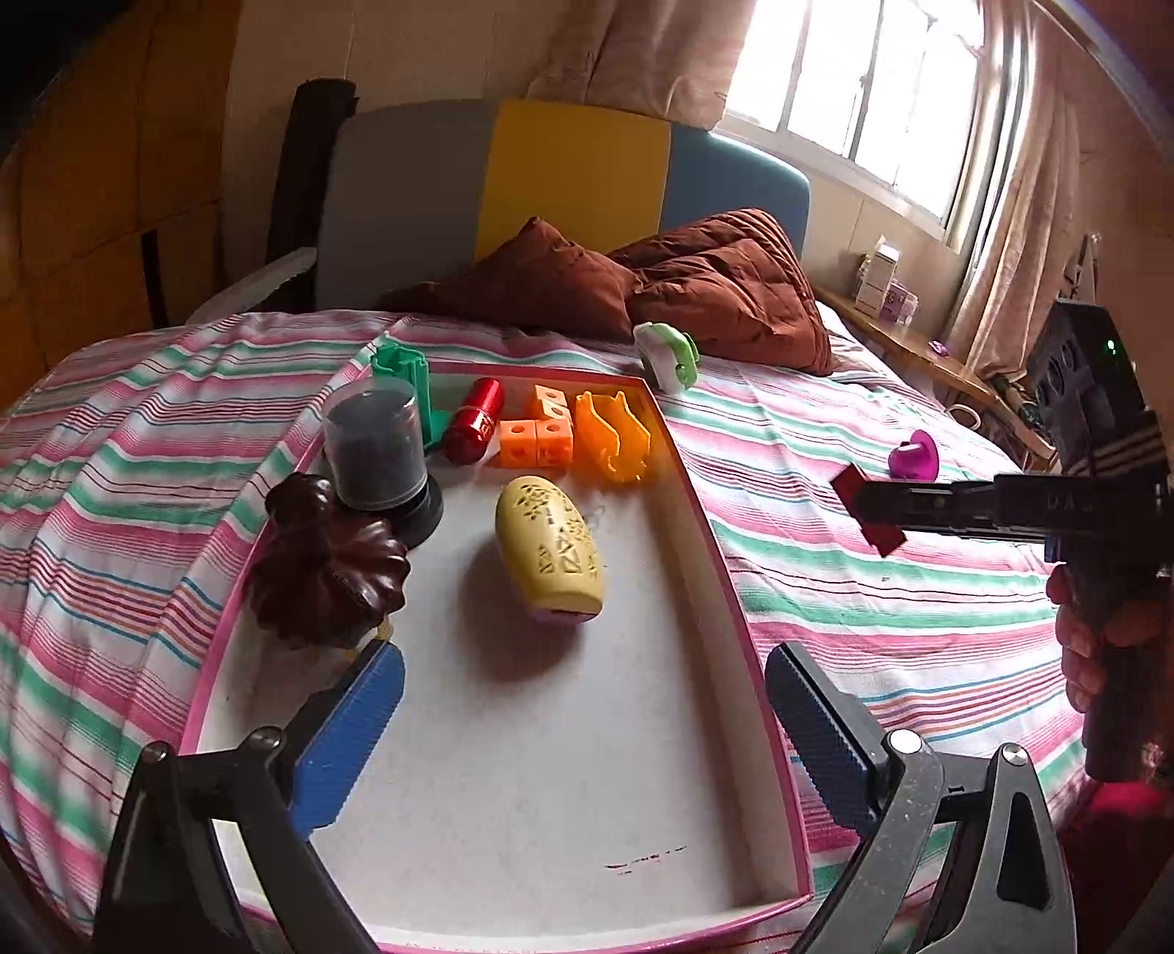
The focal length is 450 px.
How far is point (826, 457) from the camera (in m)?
0.352
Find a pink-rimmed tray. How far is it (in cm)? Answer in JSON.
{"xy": [593, 787], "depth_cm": 13.2}
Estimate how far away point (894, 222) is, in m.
1.034
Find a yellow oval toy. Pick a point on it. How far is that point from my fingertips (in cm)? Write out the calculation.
Where the fingertips would meet: pixel (582, 630), depth ≈ 13.1 cm
Yellow oval toy: pixel (544, 538), depth ≈ 17.5 cm
Forward = object depth - fingertip depth = 17.5 - 13.1 = 4.4 cm
Right of the fingertips ≈ -1.5 cm
Down from the fingertips ≈ -2.5 cm
Total distance = √(forward² + right² + down²) = √(4.4² + (-1.5)² + (-2.5)²) = 5.3 cm
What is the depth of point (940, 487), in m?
0.140
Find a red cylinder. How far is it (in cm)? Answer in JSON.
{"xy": [470, 428], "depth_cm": 23.2}
